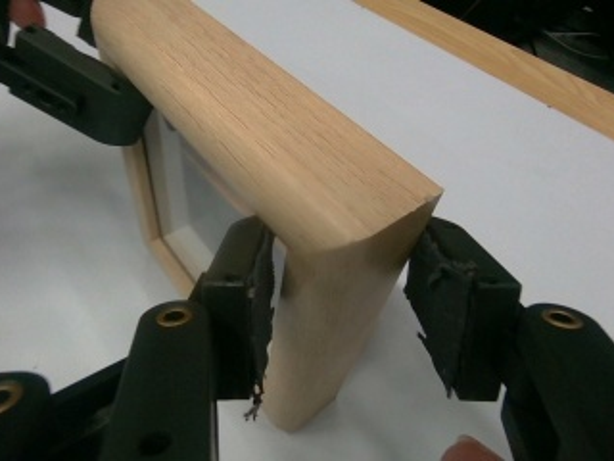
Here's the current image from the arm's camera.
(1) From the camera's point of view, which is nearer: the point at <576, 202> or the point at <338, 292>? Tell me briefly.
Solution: The point at <338, 292>.
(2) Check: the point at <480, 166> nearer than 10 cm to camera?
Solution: no
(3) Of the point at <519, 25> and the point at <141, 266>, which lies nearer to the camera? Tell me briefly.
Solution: It's the point at <141, 266>.
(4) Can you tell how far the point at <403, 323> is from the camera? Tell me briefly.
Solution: Its depth is about 19.9 cm.
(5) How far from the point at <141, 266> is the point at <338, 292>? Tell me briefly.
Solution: They're about 15.8 cm apart.
